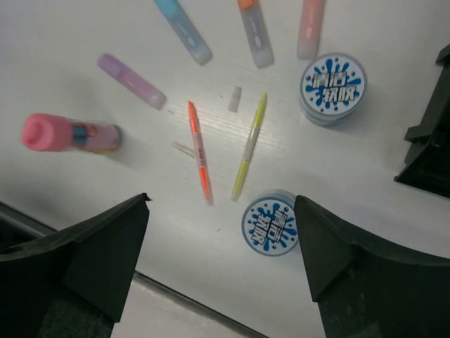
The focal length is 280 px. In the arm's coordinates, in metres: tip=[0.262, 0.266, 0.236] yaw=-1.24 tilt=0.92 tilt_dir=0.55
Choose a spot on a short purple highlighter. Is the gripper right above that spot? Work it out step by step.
Short purple highlighter: pixel (131, 80)
Going straight down, the gripper lands at: (274, 184)
Offset right in the image ≈ -0.196 m
Offset up in the image ≈ 0.144 m
Image right, in the arm's axes = (cos(yaw), sin(yaw)) = (cos(-1.24), sin(-1.24)) = (0.325, -0.946)
Image up, in the arm's axes = (-sin(yaw), cos(yaw)) = (0.946, 0.325)
Move = offset right * image right + offset up * image up = -0.196 * (0.325, -0.946) + 0.144 * (0.946, 0.325) = (0.073, 0.232) m
Goal = tip + move = (0.262, 0.266) + (0.073, 0.232) = (0.335, 0.498) m
Length of the move = sqrt(0.073^2 + 0.232^2) = 0.243 m
Lined up (within 0.02 m)? 0.243 >= 0.02, so no
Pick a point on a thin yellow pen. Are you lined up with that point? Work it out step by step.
Thin yellow pen: pixel (249, 148)
Going straight down, the gripper lands at: (274, 184)
Offset right in the image ≈ -0.032 m
Offset up in the image ≈ 0.047 m
Image right, in the arm's axes = (cos(yaw), sin(yaw)) = (cos(-1.24), sin(-1.24)) = (0.325, -0.946)
Image up, in the arm's axes = (-sin(yaw), cos(yaw)) = (0.946, 0.325)
Move = offset right * image right + offset up * image up = -0.032 * (0.325, -0.946) + 0.047 * (0.946, 0.325) = (0.034, 0.046) m
Goal = tip + move = (0.262, 0.266) + (0.034, 0.046) = (0.296, 0.312) m
Length of the move = sqrt(0.034^2 + 0.046^2) = 0.057 m
Lined up (within 0.02 m)? 0.057 >= 0.02, so no
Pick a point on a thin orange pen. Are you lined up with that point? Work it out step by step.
Thin orange pen: pixel (198, 151)
Going straight down, the gripper lands at: (274, 184)
Offset right in the image ≈ -0.100 m
Offset up in the image ≈ 0.044 m
Image right, in the arm's axes = (cos(yaw), sin(yaw)) = (cos(-1.24), sin(-1.24)) = (0.325, -0.946)
Image up, in the arm's axes = (-sin(yaw), cos(yaw)) = (0.946, 0.325)
Move = offset right * image right + offset up * image up = -0.100 * (0.325, -0.946) + 0.044 * (0.946, 0.325) = (0.009, 0.109) m
Goal = tip + move = (0.262, 0.266) + (0.009, 0.109) = (0.271, 0.375) m
Length of the move = sqrt(0.009^2 + 0.109^2) = 0.109 m
Lined up (within 0.02 m)? 0.109 >= 0.02, so no
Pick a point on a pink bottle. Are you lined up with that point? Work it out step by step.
Pink bottle: pixel (67, 134)
Going straight down, the gripper lands at: (274, 184)
Offset right in the image ≈ -0.218 m
Offset up in the image ≈ 0.058 m
Image right, in the arm's axes = (cos(yaw), sin(yaw)) = (cos(-1.24), sin(-1.24)) = (0.325, -0.946)
Image up, in the arm's axes = (-sin(yaw), cos(yaw)) = (0.946, 0.325)
Move = offset right * image right + offset up * image up = -0.218 * (0.325, -0.946) + 0.058 * (0.946, 0.325) = (-0.016, 0.225) m
Goal = tip + move = (0.262, 0.266) + (-0.016, 0.225) = (0.246, 0.491) m
Length of the move = sqrt((-0.016)^2 + 0.225^2) = 0.226 m
Lined up (within 0.02 m)? 0.226 >= 0.02, so no
